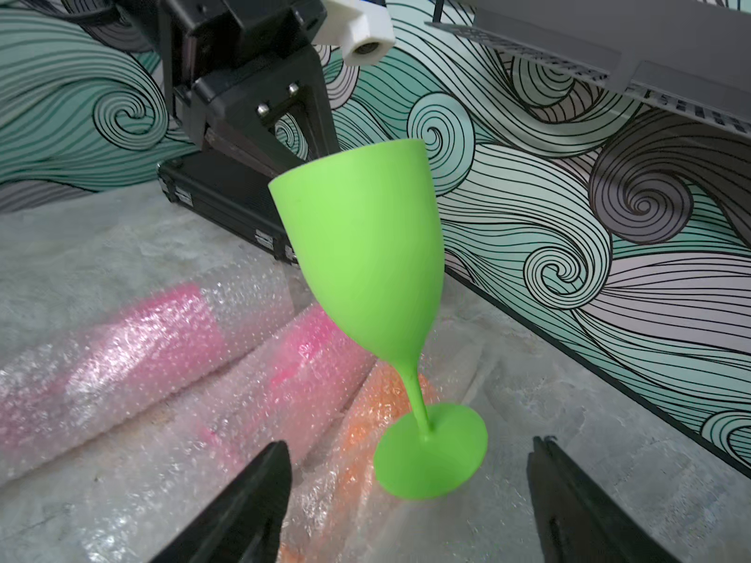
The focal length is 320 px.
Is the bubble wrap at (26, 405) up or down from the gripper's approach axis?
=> Down.
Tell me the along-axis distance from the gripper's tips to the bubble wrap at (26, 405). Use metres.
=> 0.119 m.
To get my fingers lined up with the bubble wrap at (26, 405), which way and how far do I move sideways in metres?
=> Left 0.300 m.
